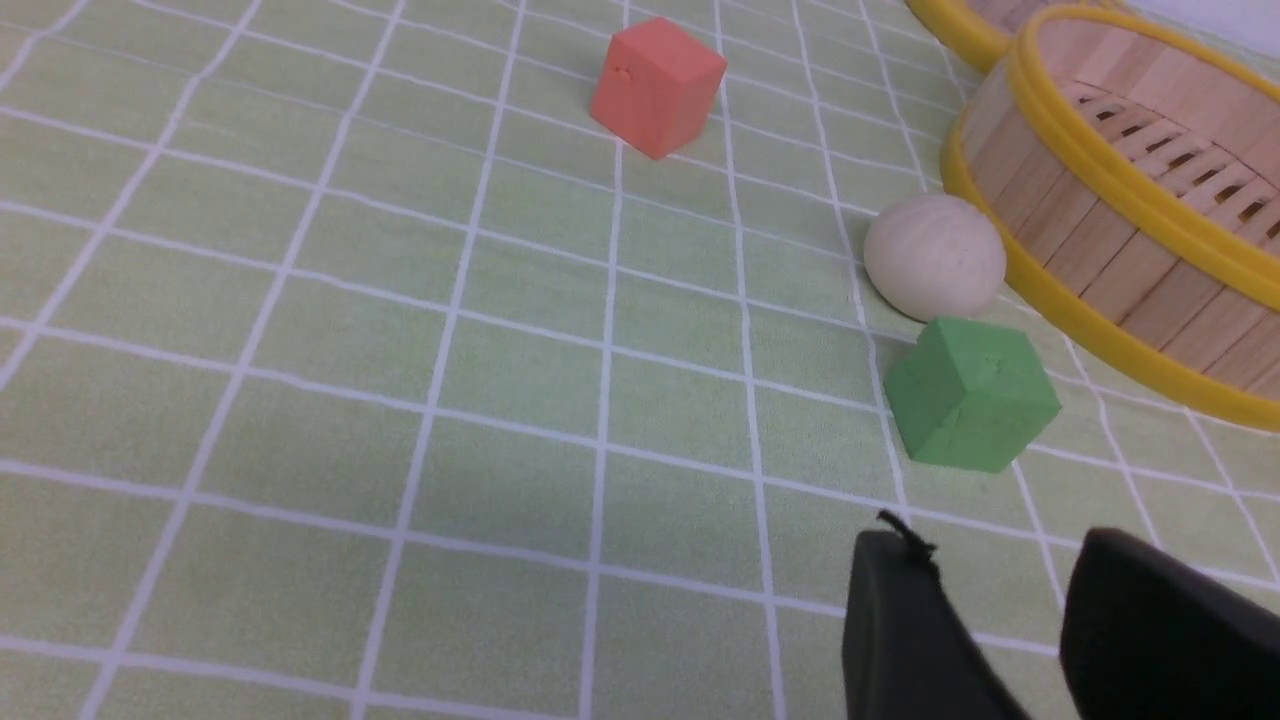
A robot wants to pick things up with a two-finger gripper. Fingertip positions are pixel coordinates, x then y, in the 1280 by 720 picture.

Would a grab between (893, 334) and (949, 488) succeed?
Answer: Yes

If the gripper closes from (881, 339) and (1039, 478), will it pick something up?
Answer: Yes

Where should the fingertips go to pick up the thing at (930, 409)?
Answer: [[843, 390], [1052, 435]]

